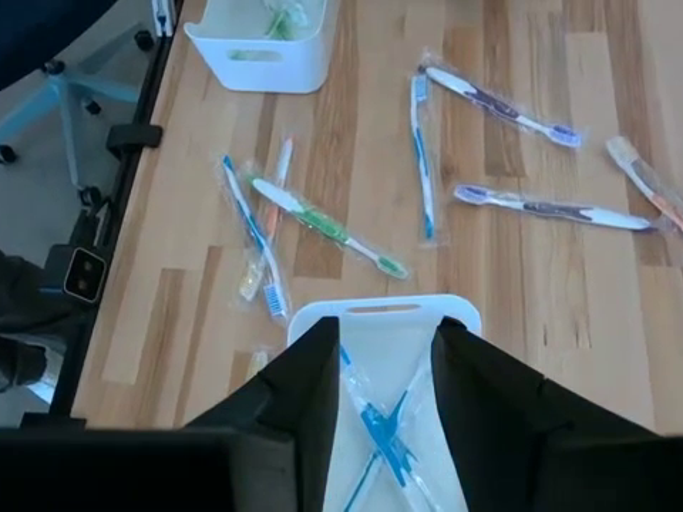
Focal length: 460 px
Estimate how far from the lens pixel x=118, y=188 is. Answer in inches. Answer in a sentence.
Pixel x=118, y=188 is at a depth of 19.2 in.
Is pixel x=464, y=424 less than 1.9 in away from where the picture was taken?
Nope.
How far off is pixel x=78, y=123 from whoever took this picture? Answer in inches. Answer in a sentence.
Pixel x=78, y=123 sits 58.7 in from the camera.
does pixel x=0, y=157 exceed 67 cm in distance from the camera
Yep.
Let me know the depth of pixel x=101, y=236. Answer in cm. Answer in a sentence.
Pixel x=101, y=236 is at a depth of 46.8 cm.
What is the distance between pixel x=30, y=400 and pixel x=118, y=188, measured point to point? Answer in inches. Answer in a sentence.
Between pixel x=30, y=400 and pixel x=118, y=188, the distance is 41.9 in.
